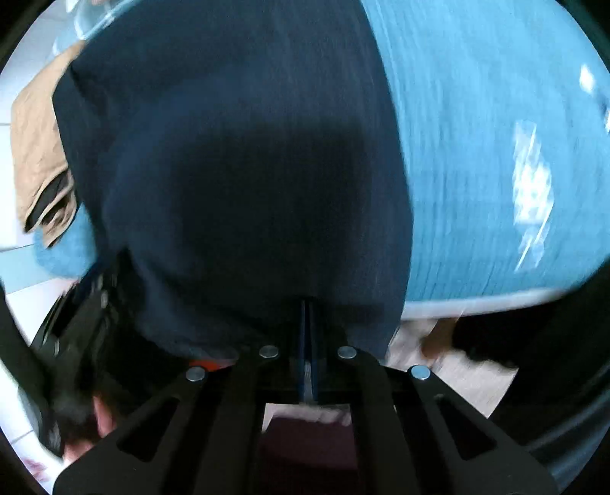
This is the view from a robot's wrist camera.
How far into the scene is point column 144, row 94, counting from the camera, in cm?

Maybe 9.9 cm.

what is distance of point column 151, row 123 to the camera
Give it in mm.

Around 106 mm.

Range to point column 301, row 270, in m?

Roughly 0.117 m from the viewpoint.

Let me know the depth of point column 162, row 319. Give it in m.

Roughly 0.142 m.

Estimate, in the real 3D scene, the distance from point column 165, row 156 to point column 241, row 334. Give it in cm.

I'd say 11.7 cm.

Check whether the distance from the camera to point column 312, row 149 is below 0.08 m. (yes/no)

No

